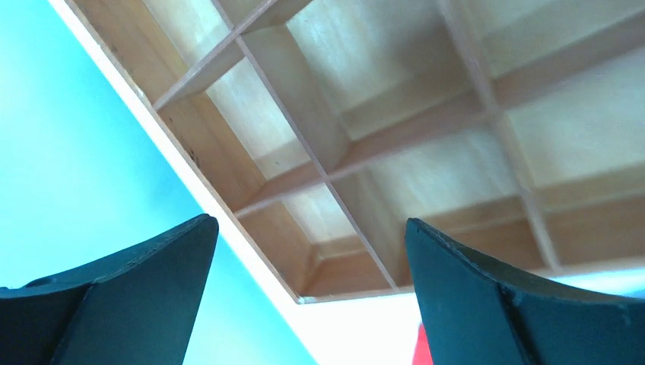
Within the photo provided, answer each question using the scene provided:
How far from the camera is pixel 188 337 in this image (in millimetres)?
120

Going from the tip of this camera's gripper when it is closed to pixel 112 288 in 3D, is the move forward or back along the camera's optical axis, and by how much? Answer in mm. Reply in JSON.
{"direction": "back", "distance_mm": 72}

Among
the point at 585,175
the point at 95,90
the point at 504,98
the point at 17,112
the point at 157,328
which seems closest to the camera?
the point at 157,328

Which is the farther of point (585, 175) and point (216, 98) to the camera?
point (216, 98)

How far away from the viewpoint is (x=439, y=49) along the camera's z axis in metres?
0.16

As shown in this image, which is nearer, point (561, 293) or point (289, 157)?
point (561, 293)

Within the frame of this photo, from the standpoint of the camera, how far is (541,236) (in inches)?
6.05

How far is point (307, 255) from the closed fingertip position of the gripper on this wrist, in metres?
0.13

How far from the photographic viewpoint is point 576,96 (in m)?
0.15

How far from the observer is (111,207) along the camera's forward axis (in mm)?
308

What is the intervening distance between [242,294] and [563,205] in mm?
327

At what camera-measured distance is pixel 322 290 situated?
0.25 m

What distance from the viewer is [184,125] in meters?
0.22

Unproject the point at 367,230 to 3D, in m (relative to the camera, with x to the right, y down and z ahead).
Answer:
(0.028, 0.025, 0.194)

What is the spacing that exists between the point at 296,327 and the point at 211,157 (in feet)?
0.77

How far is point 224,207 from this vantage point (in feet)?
0.76

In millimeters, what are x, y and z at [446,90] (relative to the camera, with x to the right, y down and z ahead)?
(64, -49, 167)

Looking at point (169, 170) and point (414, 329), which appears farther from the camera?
point (169, 170)

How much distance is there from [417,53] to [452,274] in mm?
115

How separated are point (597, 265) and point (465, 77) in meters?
0.10

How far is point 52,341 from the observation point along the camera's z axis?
61mm

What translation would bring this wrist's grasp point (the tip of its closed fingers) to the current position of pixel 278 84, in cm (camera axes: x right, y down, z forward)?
(-1.6, -6.9, 1.9)

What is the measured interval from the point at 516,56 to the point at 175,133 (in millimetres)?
196

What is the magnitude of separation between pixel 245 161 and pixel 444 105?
14.6 centimetres

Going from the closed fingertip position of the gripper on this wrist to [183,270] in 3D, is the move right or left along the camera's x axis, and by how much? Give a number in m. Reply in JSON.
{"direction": "left", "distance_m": 0.043}

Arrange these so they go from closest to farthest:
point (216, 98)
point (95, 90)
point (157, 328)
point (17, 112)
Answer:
point (157, 328) < point (216, 98) < point (17, 112) < point (95, 90)

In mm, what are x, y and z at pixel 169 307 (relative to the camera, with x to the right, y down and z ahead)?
(-49, 39, 106)
